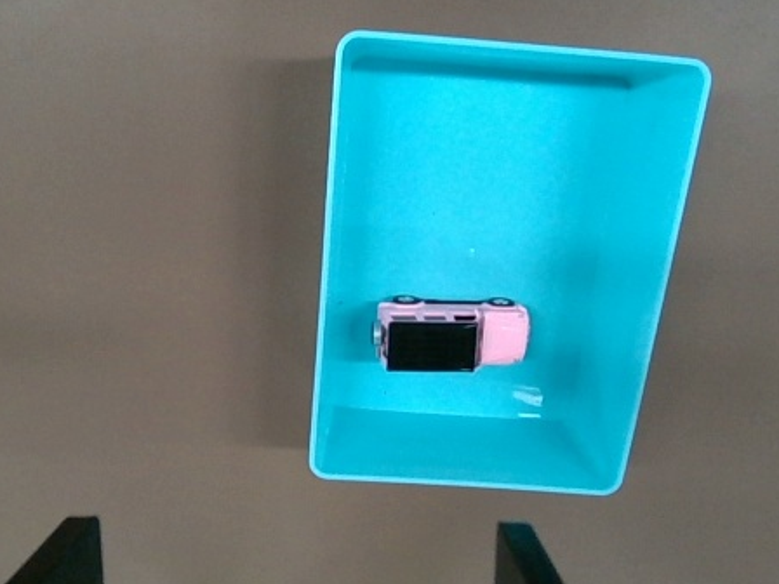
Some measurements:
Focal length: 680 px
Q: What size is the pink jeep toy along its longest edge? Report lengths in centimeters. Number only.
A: 12.5
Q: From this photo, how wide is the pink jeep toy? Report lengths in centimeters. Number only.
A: 5.6
